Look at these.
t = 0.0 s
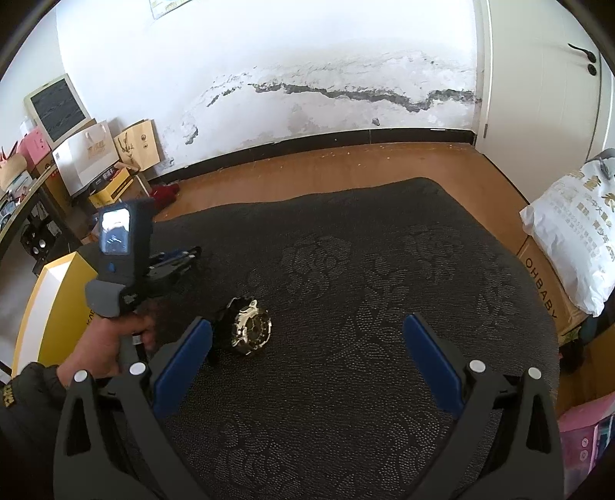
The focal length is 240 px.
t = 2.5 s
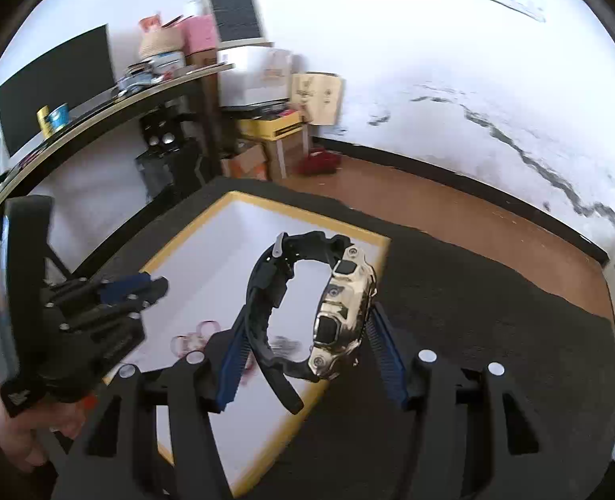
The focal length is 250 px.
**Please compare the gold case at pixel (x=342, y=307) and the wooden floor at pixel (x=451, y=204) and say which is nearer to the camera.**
The gold case

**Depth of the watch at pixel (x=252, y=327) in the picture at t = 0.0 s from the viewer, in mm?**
Around 223mm

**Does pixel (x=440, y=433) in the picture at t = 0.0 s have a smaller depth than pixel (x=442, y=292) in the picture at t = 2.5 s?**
Yes

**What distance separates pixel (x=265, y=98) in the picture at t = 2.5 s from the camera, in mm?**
Around 1188mm

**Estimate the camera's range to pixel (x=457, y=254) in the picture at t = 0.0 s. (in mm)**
Around 271mm

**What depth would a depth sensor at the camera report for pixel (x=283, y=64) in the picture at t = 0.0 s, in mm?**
Around 1023mm

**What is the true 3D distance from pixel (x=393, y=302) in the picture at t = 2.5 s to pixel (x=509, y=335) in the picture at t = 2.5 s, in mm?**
Around 208mm

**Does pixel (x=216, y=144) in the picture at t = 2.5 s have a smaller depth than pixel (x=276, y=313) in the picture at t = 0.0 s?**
No

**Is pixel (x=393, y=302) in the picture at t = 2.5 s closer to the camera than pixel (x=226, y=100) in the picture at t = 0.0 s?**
Yes

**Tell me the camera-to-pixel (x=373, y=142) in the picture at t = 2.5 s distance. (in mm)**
Around 1456mm

